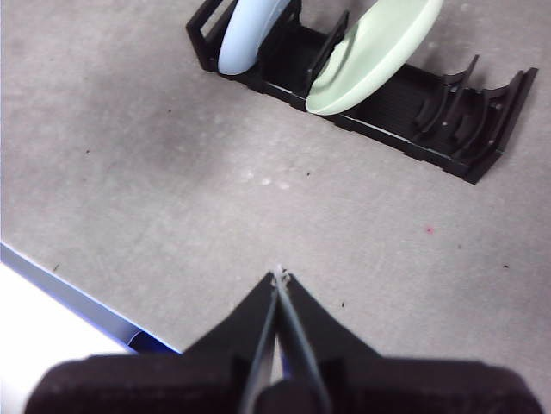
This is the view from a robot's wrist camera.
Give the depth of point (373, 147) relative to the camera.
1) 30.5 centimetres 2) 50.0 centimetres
2) 50.0 centimetres
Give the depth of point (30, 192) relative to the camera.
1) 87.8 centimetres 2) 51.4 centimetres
2) 51.4 centimetres
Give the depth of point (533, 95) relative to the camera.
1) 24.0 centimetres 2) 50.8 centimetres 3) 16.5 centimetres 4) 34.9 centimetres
2) 50.8 centimetres
